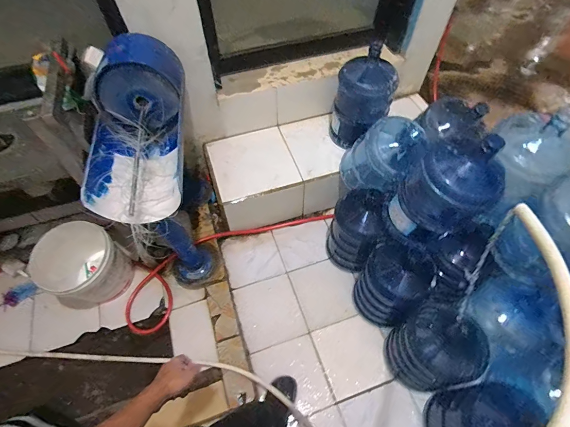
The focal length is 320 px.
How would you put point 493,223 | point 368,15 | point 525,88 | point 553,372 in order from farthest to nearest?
point 525,88
point 368,15
point 493,223
point 553,372

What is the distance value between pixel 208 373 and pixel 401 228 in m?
0.976

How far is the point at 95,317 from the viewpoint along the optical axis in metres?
1.475

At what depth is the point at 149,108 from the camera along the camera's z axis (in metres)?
1.158

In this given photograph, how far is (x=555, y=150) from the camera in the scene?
39.29 inches

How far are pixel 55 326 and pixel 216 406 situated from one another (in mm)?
860

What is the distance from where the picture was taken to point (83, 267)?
156.8 centimetres

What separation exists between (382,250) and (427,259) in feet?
0.565

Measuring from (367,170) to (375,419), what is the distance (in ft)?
3.367

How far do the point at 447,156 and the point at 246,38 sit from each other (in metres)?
1.075

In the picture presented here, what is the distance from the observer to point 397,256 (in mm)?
1257

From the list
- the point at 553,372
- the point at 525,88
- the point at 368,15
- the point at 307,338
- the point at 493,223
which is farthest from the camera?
the point at 525,88

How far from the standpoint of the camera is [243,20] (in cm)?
146.4

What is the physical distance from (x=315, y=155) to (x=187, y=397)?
3.996 ft

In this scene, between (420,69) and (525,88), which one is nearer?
(420,69)

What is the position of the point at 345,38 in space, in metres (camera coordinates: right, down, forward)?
(0.322, -0.926, 1.706)

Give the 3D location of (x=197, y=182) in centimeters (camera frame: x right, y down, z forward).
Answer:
(-49.6, -17.4, 180.8)

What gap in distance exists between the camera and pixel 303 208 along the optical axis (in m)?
1.729

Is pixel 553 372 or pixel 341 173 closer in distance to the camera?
pixel 553 372

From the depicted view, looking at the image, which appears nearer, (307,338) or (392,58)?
(307,338)

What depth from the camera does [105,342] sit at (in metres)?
1.437

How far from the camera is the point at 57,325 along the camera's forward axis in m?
1.465

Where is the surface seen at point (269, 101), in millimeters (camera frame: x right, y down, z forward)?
(-81, -571, 1627)
